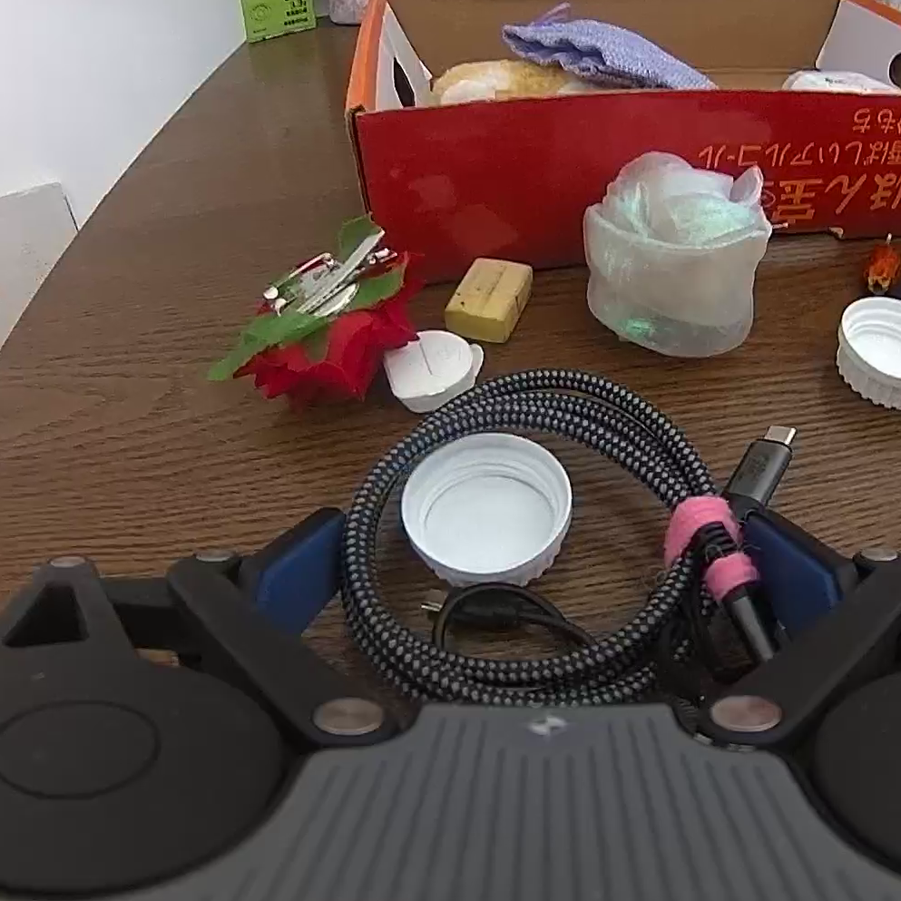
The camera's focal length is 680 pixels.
Operator: In the picture, would the yellow block near x=492, y=295 be moved right or left to get to the plastic bag near x=673, y=237?
Robot: right
Operator: The small white lid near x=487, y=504 stays where it is. Does the plastic bag near x=673, y=237 need to be moved left or right to reach it?
Robot: left
Operator: Which way along the image's horizontal axis does the red cardboard box near x=502, y=180 need to go to meet the plastic bag near x=673, y=237? Reply with left or right.
Robot: right
Operator: Is the plastic bag near x=673, y=237 too wide to fit between the fingers when they open to 9 cm? Reply YES or NO.
Robot: NO
Operator: with the yellow block near x=492, y=295 as reference, is the small white lid up or down in the image
Robot: down
Operator: For reaching the red cardboard box near x=502, y=180, does the small white lid go up or down in the picture?
Robot: up
Operator: Quick one: in the image, is the small white lid down or up from the plastic bag near x=673, y=237?
Robot: down
Operator: In the robot's view, is the small white lid narrower than 9.3 cm? Reply YES or NO.
Robot: YES
